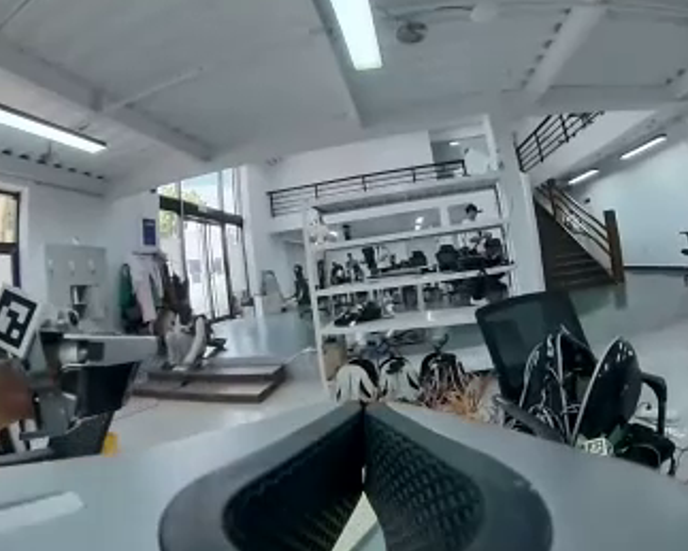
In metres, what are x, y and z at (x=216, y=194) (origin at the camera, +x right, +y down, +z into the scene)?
(-2.131, -1.313, 5.022)

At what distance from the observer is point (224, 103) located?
2.693m

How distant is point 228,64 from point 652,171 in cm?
614.7

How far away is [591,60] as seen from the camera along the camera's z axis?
87.22 inches

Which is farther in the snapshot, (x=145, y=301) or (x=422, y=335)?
(x=145, y=301)

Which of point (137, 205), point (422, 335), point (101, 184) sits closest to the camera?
point (422, 335)

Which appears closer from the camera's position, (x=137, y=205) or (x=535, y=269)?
(x=535, y=269)

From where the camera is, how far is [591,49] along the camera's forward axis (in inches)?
80.36

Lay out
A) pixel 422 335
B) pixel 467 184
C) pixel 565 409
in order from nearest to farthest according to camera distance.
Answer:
pixel 565 409 < pixel 467 184 < pixel 422 335

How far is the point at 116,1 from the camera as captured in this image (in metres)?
1.261

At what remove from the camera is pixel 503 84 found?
2.781 meters

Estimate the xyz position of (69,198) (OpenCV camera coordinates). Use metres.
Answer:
(-3.655, -0.929, 3.460)

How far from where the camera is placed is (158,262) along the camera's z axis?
4.706 m

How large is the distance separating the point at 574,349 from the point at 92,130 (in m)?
4.181

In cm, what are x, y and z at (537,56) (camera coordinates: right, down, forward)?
(178.5, -200.9, 225.0)

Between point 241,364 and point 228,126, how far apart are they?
272.7cm

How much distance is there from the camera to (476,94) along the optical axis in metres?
2.981

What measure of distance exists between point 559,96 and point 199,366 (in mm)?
5283

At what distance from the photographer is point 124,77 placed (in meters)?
2.005

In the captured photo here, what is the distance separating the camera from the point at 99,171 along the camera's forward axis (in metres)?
3.672

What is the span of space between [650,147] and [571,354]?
5.394 m

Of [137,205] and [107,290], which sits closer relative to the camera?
[107,290]

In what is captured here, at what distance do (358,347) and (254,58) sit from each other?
9.590 ft
